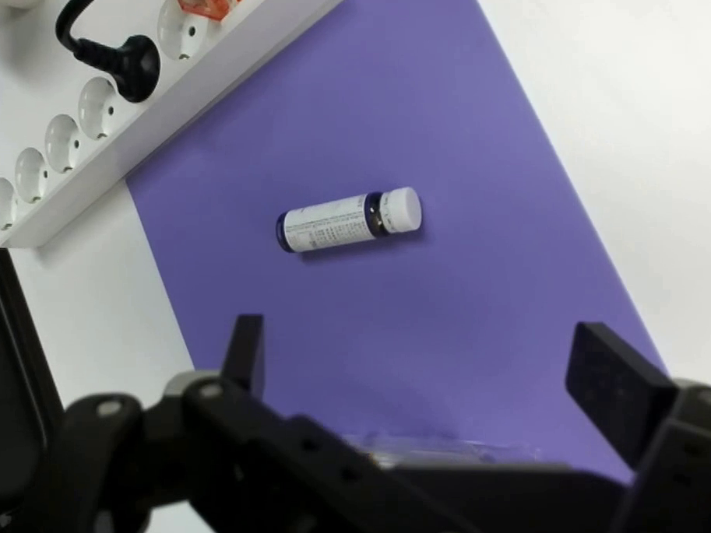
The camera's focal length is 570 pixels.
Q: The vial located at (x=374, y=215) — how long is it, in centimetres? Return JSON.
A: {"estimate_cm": 8.1}
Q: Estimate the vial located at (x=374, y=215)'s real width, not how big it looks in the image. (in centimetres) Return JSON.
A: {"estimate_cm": 2.4}
